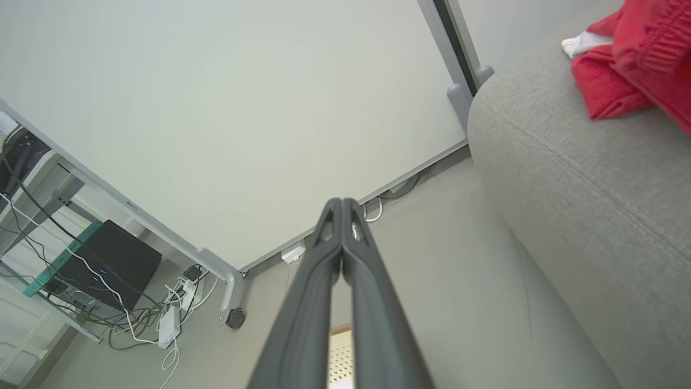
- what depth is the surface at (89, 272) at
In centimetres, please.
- Roughly 130.1 centimetres.
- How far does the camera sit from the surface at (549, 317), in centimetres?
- Maybe 43.0 centimetres.
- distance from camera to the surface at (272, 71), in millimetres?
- It's roughly 621 millimetres from the lens.
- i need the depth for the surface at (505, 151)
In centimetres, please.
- It's 31.8 centimetres away.
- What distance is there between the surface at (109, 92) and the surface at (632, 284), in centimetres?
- approx 94.7 centimetres
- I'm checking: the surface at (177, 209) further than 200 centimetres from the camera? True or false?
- False
